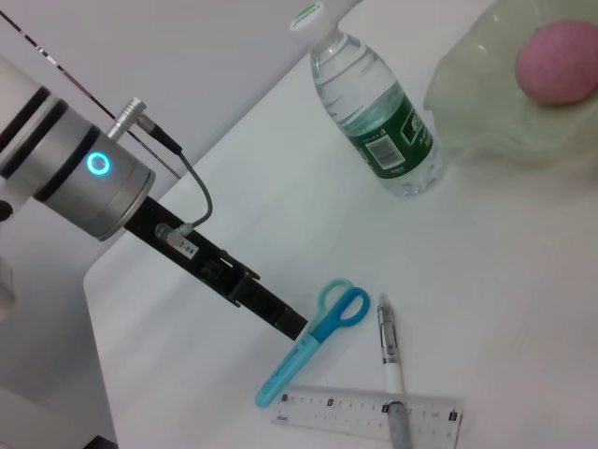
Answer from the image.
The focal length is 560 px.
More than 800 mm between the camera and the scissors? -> no
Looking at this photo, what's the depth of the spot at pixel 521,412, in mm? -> 323 mm
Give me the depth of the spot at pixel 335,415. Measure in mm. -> 397 mm
